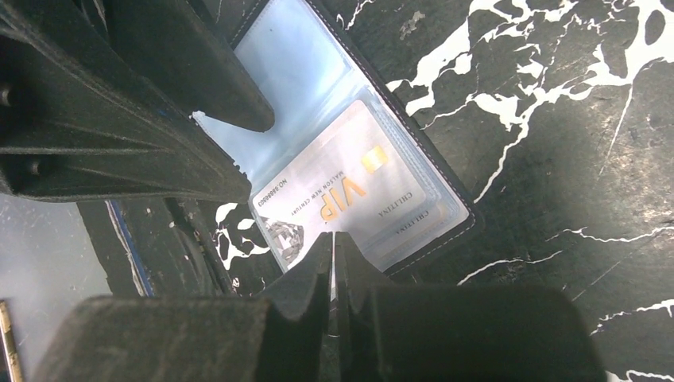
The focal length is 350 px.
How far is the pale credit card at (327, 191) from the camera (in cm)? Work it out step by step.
Actual span ~ 6.2 cm
Edges: (300, 153), (374, 256)
Span in the image = sqrt((374 - 300)**2 + (256 - 153)**2) = 127 px
Depth = focal length * actual span / span in the image = 350 * 6.2 / 127 = 17.1 cm
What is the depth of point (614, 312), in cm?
12.7
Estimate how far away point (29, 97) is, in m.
0.108
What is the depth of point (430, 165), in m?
0.150
